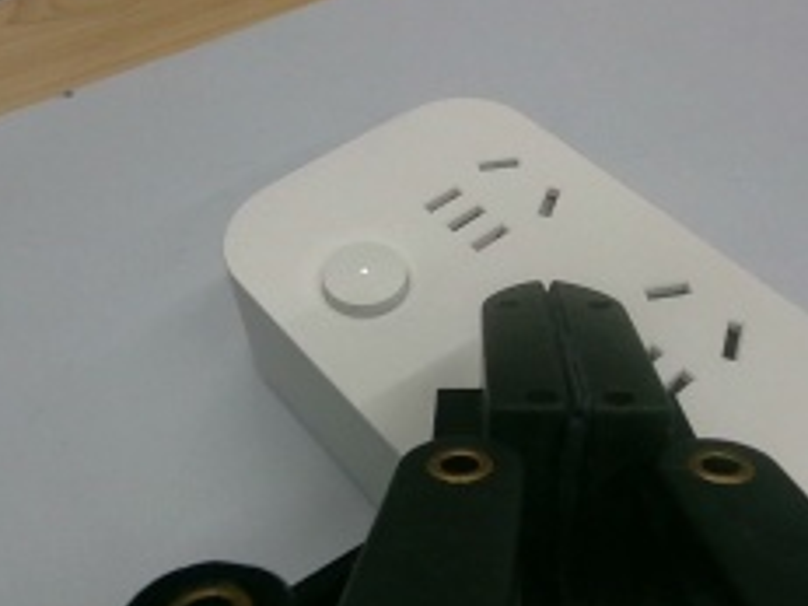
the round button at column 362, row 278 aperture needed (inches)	0.5
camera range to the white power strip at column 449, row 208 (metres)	0.138
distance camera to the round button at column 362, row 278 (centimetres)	12.6
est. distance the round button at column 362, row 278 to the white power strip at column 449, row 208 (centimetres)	2.3
